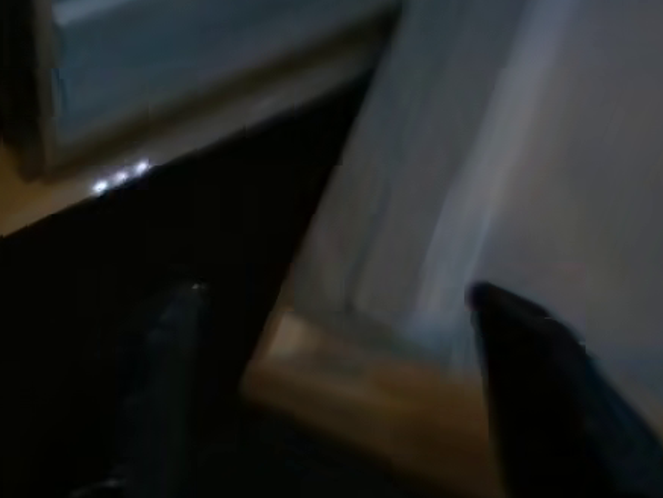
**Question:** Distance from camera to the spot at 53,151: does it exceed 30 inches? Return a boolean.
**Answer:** False

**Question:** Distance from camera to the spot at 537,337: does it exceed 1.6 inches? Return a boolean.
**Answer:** True

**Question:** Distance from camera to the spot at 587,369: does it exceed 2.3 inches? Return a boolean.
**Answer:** True

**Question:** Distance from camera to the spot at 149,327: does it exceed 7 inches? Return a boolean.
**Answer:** False

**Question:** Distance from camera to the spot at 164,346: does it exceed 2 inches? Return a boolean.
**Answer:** True

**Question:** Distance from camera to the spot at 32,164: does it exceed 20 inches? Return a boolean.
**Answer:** True

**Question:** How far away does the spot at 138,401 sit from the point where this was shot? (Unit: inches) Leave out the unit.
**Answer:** 3.1

